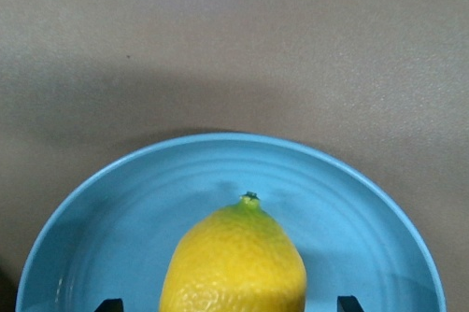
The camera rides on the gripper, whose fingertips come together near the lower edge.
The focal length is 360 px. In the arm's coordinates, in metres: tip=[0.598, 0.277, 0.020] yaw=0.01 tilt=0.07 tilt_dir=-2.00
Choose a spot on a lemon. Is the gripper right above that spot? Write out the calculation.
Lemon: pixel (232, 294)
Spot straight below the gripper: (231, 302)
Error right in the image ≈ 0.004 m
Error up in the image ≈ 0.024 m
Image right, in the arm's axes = (cos(yaw), sin(yaw)) = (cos(0.01), sin(0.01)) = (1.000, 0.010)
Image up, in the arm's axes = (-sin(yaw), cos(yaw)) = (-0.010, 1.000)
Move = error right * image right + error up * image up = 0.004 * (1.000, 0.010) + 0.024 * (-0.010, 1.000) = (0.004, 0.024) m
Target = tip + move = (0.598, 0.277) + (0.004, 0.024) = (0.602, 0.301) m
Distance to move = sqrt(0.004^2 + 0.024^2) = 0.024 m
Lined up (within 0.02 m)? 0.024 >= 0.02, so no
